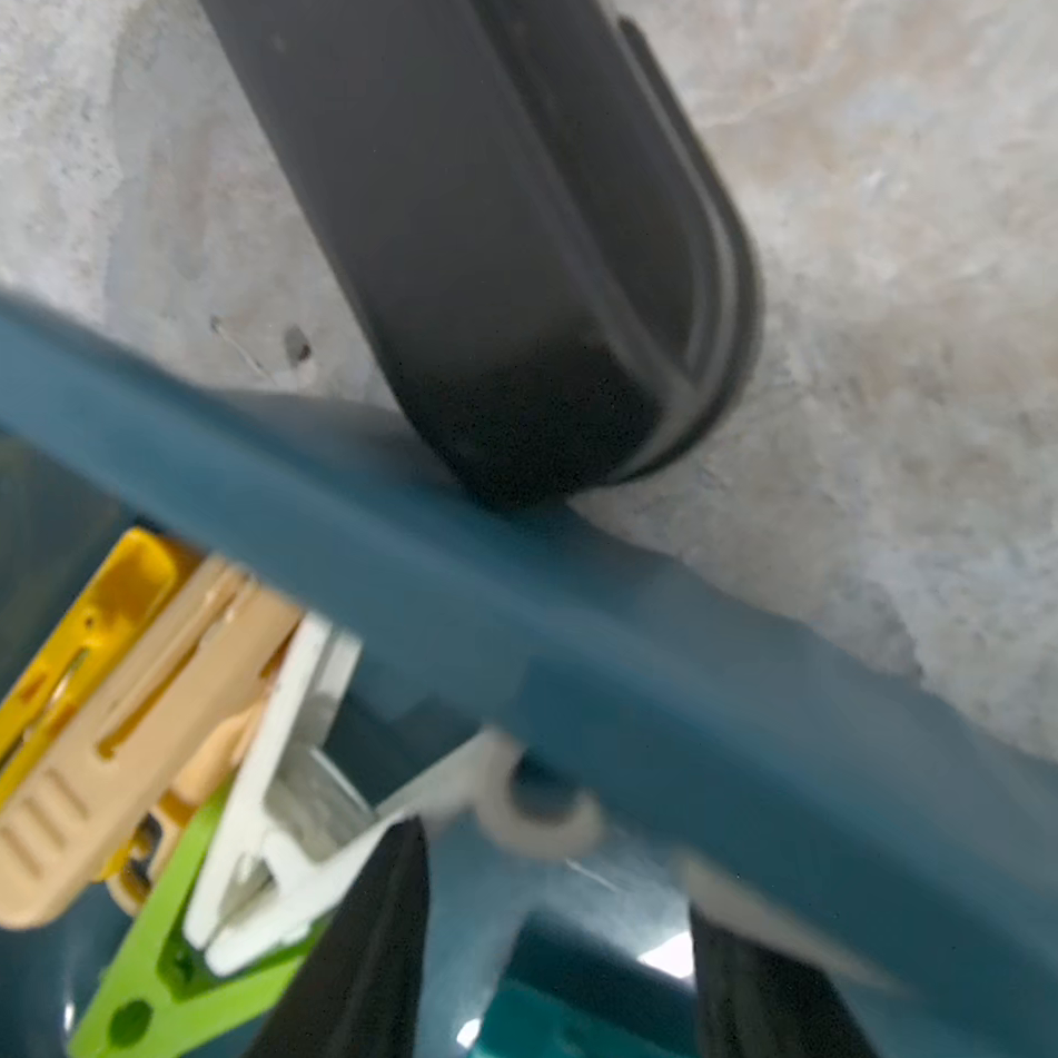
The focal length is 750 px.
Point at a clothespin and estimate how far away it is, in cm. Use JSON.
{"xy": [206, 650], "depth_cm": 9.7}
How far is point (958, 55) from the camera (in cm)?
8.6
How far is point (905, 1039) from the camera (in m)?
0.09
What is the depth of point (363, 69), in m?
0.06
